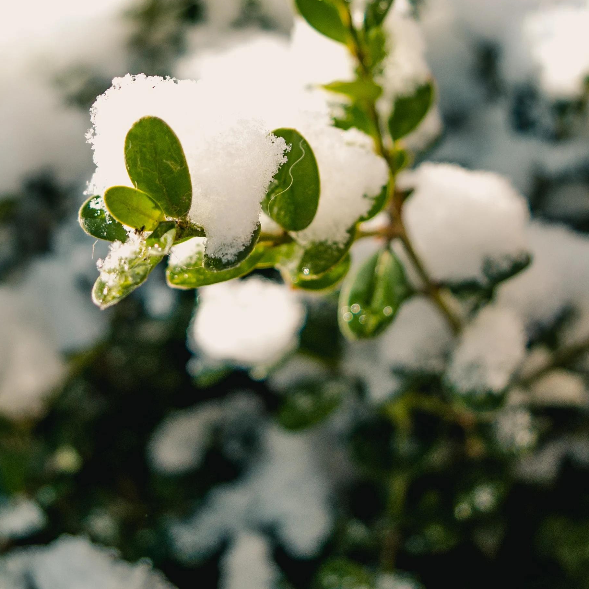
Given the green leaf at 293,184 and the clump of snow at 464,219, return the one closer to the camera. It's the green leaf.
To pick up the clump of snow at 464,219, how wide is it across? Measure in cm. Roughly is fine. Close to 3 cm.
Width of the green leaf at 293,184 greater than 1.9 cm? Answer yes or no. no
